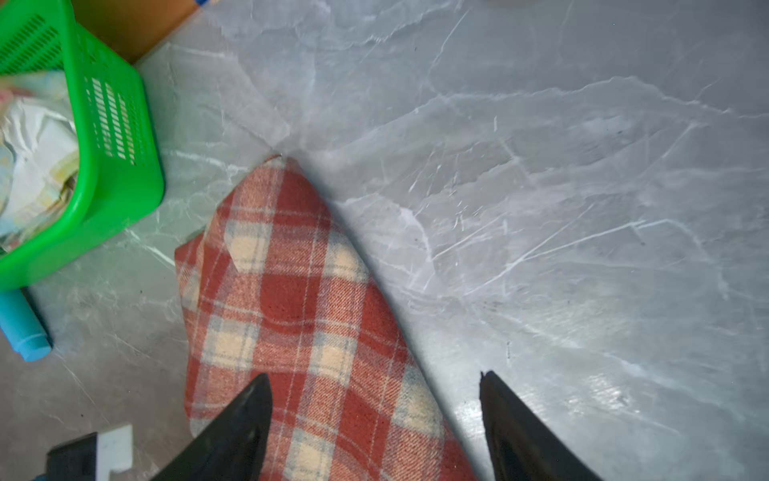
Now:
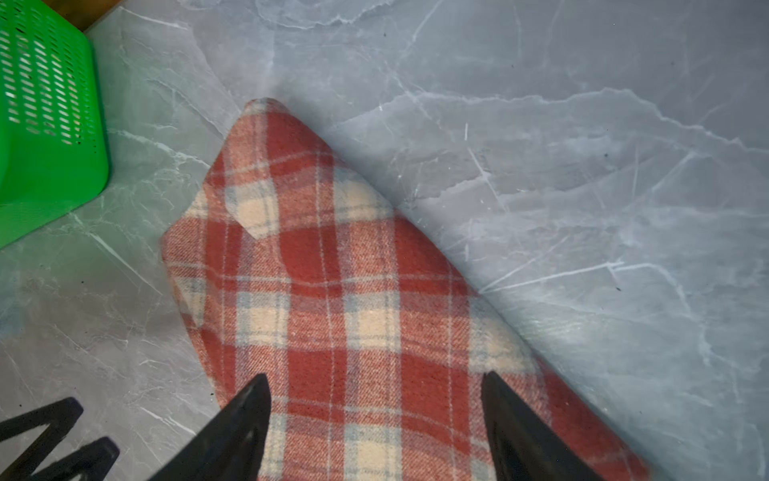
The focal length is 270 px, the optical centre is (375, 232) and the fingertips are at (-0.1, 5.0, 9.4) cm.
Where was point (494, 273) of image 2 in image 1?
[531, 242]
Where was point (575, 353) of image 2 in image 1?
[611, 303]
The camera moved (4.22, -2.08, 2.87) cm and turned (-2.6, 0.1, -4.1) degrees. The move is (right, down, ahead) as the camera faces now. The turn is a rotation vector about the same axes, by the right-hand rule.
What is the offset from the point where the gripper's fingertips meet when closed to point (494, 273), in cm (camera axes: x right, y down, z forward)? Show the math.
Match in image 1: (531, 242)
Lens distortion: small
Corrected for the turn = (531, 242) rotated by (2.6, -0.1, 4.1) degrees = (529, 241)
Shift in x = 529 - 494 = 35 px
Pixels from centre = 529 - 375 = 154 px
Depth = (focal length × move right - pixels from centre × move ahead) / shift = (270 × 4.22 - 154 × 2.87) / 35 = (1139.4 - 441.98) / 35 = 697.42 / 35 = 19.9 cm
Right of the camera ≈ 8.8 cm
Down from the camera ≈ 2.8 cm
From the fingertips = (right, down, depth) - fingertips = (8.8, 2.8, 19.9) - (-0.1, 5.0, 9.4) = (8.9, -2.2, 10.5) cm
Between the fingers? no
